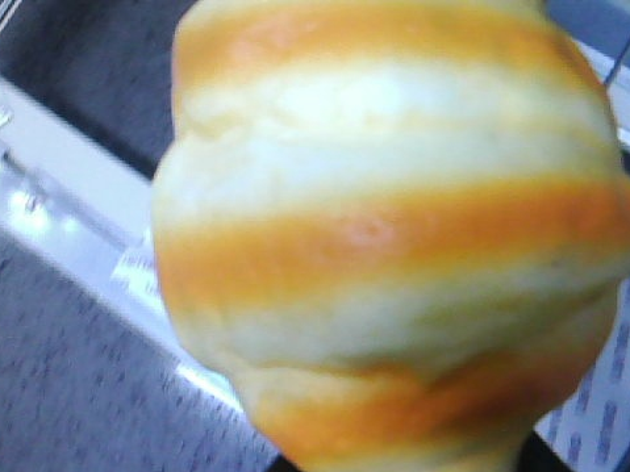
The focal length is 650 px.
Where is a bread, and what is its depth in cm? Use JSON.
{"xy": [401, 220], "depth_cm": 6.8}
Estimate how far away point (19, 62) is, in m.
0.257
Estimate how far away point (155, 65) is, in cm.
26.1
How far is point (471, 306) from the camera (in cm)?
7.1
